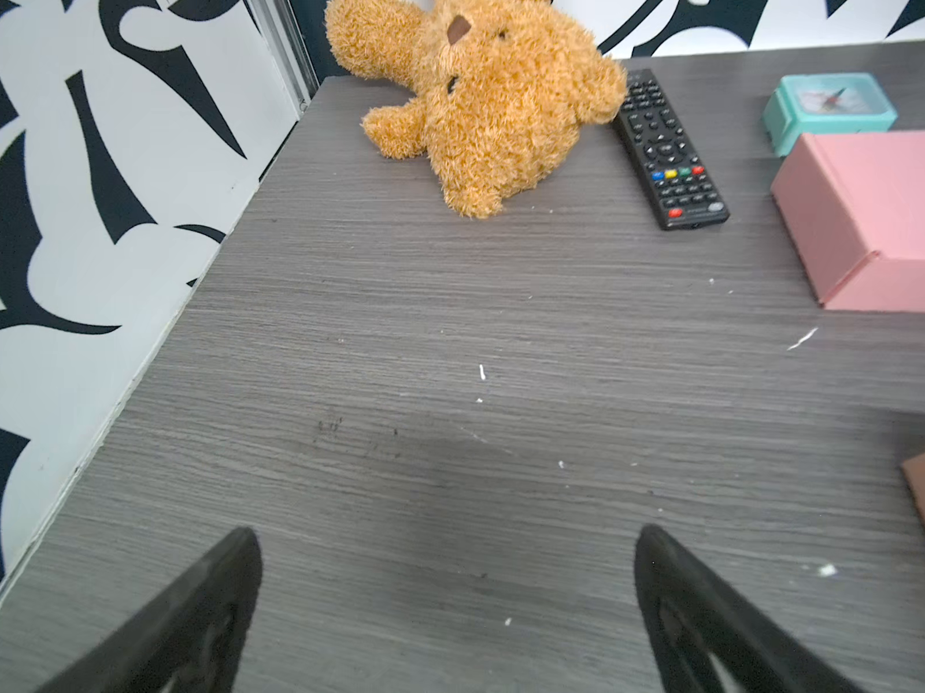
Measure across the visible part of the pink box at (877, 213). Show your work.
Real size ≈ 10.8 cm
Endpoints: (877, 133), (877, 310)
Size in the image = 310 - 133 = 177 px
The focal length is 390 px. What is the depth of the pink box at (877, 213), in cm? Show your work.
Distance = focal length * real size / size in the image = 390 * 10.8 / 177 = 23.8 cm
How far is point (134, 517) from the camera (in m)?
0.23
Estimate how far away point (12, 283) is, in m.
0.27
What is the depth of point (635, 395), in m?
0.22
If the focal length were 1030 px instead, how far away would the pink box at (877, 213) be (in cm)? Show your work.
Distance = focal length * real size / size in the image = 1030 * 10.8 / 177 = 62.8 cm
